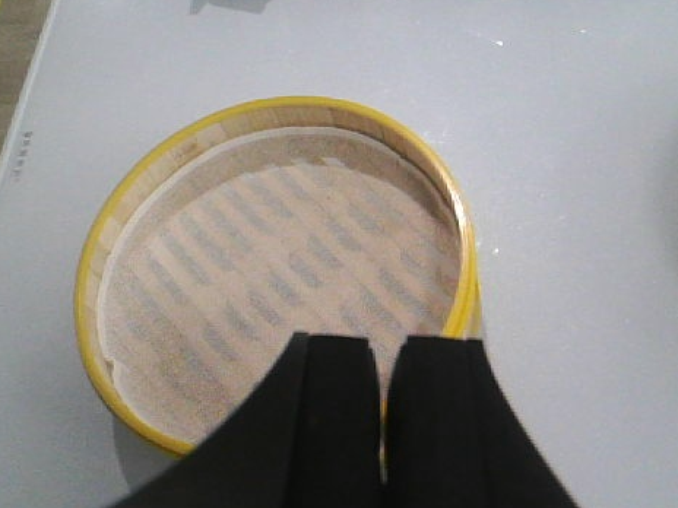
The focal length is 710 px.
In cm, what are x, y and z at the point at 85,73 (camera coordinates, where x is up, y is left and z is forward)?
(14.1, 19.7, 57.2)

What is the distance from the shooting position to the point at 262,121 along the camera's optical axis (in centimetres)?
45.2

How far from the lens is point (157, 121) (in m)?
0.536

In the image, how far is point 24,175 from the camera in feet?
1.751

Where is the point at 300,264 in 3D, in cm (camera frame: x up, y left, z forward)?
(-0.6, 2.3, 42.8)

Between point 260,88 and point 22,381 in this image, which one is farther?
point 260,88

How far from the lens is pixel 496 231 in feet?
1.449

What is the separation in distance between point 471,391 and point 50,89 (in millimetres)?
548

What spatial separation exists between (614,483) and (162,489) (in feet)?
1.113

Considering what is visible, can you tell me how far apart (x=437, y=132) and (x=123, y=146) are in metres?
0.228

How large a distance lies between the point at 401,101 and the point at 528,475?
1.454ft

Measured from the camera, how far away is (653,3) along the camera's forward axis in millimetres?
500

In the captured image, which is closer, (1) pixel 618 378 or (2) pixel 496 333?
(1) pixel 618 378

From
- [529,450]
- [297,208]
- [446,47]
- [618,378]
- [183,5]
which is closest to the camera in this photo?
[529,450]

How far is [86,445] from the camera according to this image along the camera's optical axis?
0.430m

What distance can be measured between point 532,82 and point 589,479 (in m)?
0.266

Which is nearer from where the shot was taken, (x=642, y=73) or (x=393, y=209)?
(x=393, y=209)

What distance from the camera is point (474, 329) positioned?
0.405m

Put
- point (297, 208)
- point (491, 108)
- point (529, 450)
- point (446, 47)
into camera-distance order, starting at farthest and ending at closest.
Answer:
point (446, 47)
point (491, 108)
point (297, 208)
point (529, 450)

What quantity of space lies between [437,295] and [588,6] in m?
0.266

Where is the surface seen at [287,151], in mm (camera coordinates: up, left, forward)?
(66, 33, 461)

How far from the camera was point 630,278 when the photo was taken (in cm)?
40.9

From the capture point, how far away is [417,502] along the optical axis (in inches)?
3.06
